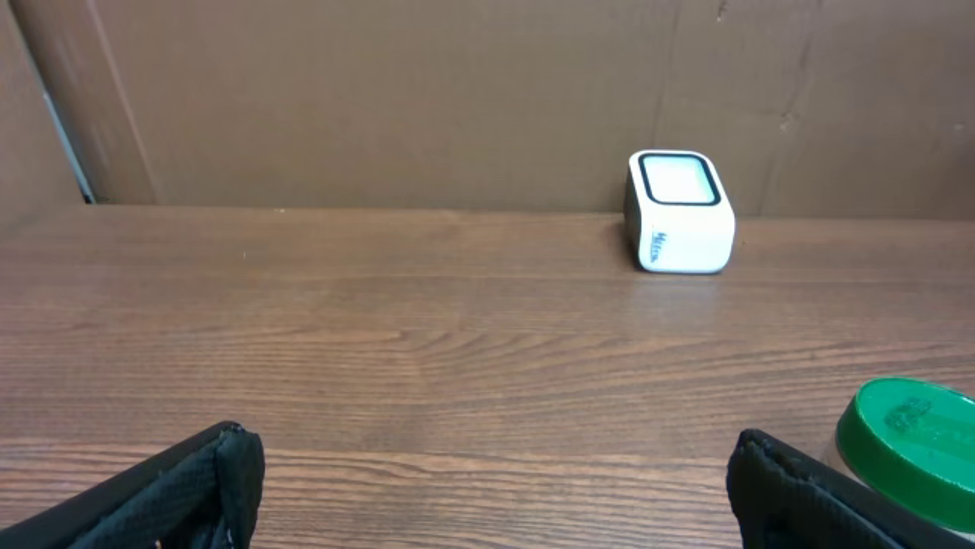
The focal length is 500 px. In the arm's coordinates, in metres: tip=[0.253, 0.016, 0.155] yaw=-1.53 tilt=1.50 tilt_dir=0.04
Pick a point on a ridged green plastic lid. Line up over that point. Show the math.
Ridged green plastic lid: pixel (905, 429)
Where the gripper would land: below the image
Offset right in the image ≈ 0.185 m
Offset up in the image ≈ 0.087 m
Image right, in the arm's axes = (cos(yaw), sin(yaw)) = (cos(-1.53), sin(-1.53)) = (0.041, -0.999)
Image up, in the arm's axes = (-sin(yaw), cos(yaw)) = (0.999, 0.041)
Move = offset right × image right + offset up × image up = 0.185 × (0.041, -0.999) + 0.087 × (0.999, 0.041) = (0.094, -0.181) m
Target = tip + move = (0.253, 0.016) + (0.094, -0.181) = (0.347, -0.165) m
Length of the move = √(0.094² + (-0.181)²) = 0.204 m
Lined up already (within 0.02 m)? 0.204 ≥ 0.02, so no
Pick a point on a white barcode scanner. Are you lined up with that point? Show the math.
White barcode scanner: pixel (678, 214)
Where the gripper would land: below the image
Offset right in the image ≈ 0.184 m
Offset up in the image ≈ 0.373 m
Image right, in the arm's axes = (cos(yaw), sin(yaw)) = (cos(-1.53), sin(-1.53)) = (0.041, -0.999)
Image up, in the arm's axes = (-sin(yaw), cos(yaw)) = (0.999, 0.041)
Move = offset right × image right + offset up × image up = 0.184 × (0.041, -0.999) + 0.373 × (0.999, 0.041) = (0.380, -0.169) m
Target = tip + move = (0.253, 0.016) + (0.380, -0.169) = (0.633, -0.153) m
Length of the move = √(0.380² + (-0.169)²) = 0.416 m
Lined up (within 0.02 m)? 0.416 ≥ 0.02, so no
